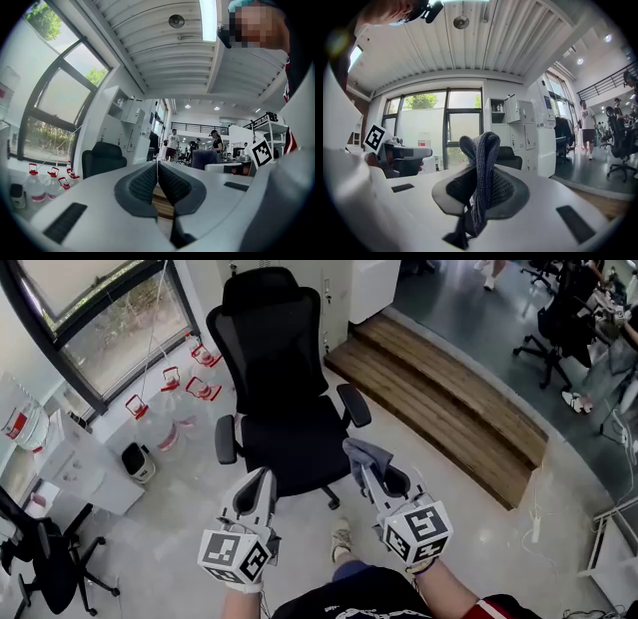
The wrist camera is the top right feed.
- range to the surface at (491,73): 1.76 metres
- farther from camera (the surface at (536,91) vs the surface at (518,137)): The surface at (536,91)
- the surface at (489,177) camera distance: 0.08 metres
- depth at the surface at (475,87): 2.05 metres
